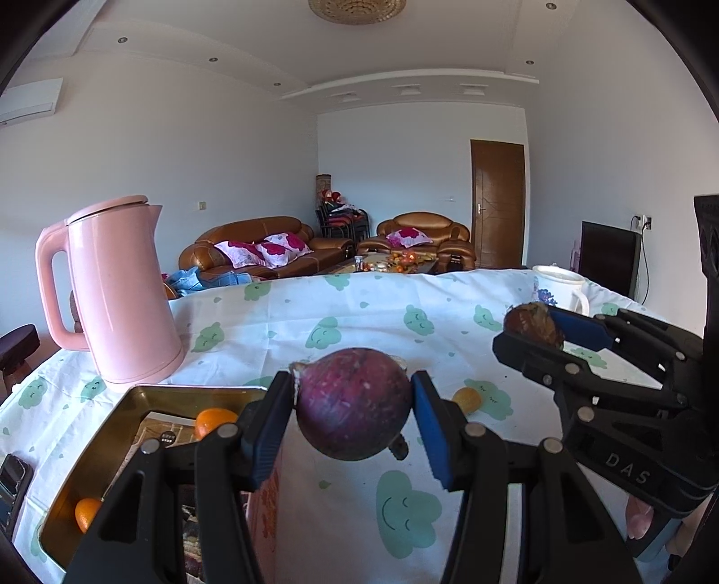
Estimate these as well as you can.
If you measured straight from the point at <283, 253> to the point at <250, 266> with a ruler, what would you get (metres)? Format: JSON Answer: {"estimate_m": 0.583}
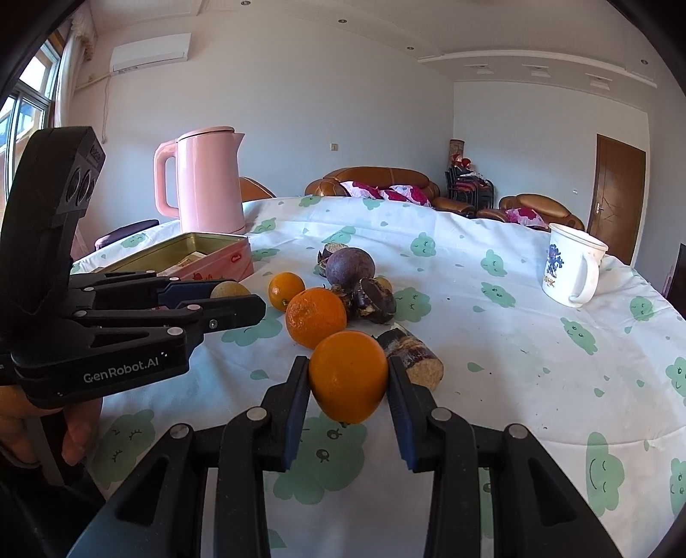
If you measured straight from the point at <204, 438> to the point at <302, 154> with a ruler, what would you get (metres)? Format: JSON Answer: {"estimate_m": 2.988}
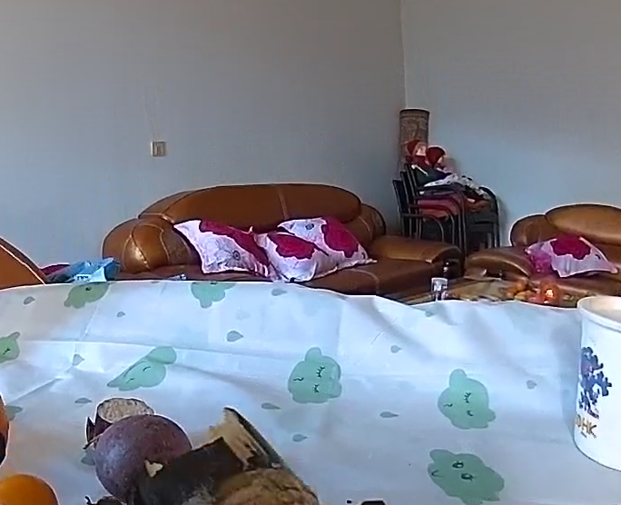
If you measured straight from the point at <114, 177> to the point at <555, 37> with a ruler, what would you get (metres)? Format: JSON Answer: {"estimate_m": 3.438}
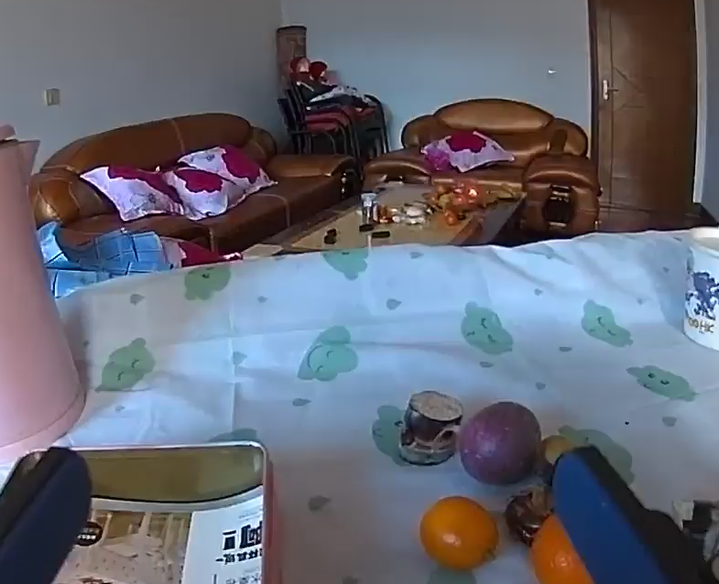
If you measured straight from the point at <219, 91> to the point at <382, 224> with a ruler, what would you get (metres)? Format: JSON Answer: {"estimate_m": 2.401}
